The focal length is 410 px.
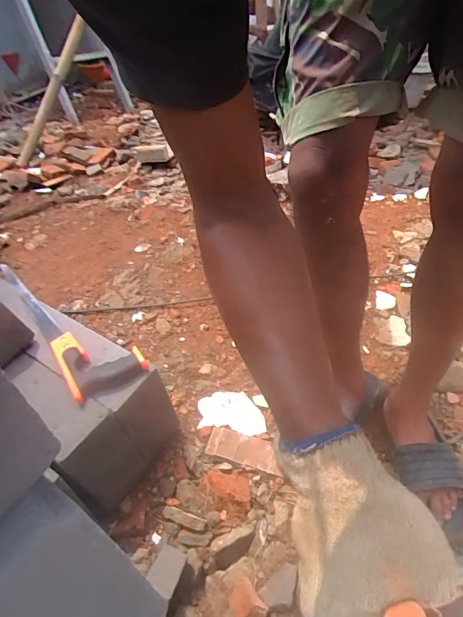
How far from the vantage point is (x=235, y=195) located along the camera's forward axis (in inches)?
12.62

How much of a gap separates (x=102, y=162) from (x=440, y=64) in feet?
6.459

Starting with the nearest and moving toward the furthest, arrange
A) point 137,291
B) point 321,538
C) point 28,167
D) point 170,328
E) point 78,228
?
point 321,538 → point 170,328 → point 137,291 → point 78,228 → point 28,167

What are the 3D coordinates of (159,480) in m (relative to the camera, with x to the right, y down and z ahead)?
(-0.130, 0.310, 0.735)

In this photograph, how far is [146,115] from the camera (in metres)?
2.660

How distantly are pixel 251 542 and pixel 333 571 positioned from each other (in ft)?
1.673

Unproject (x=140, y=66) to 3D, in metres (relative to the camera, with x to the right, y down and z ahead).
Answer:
(-0.061, -0.164, 0.275)

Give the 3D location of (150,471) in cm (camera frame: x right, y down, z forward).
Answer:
(-14.8, 29.9, 74.5)

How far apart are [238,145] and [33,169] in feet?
7.223

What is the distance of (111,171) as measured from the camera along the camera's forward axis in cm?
204.8

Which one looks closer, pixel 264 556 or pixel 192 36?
pixel 192 36

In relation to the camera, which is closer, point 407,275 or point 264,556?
point 264,556

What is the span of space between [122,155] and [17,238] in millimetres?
915

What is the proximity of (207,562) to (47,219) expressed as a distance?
1391 millimetres

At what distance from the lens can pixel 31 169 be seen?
2155 millimetres

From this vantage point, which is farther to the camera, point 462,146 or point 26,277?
point 26,277

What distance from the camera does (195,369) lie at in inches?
35.93

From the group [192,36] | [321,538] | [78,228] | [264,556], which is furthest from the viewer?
[78,228]

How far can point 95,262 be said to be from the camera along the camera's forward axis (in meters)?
1.298

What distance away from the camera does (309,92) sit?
48.4 centimetres

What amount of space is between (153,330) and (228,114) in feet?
2.519

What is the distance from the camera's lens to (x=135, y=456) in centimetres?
70.0

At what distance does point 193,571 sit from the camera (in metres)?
0.631
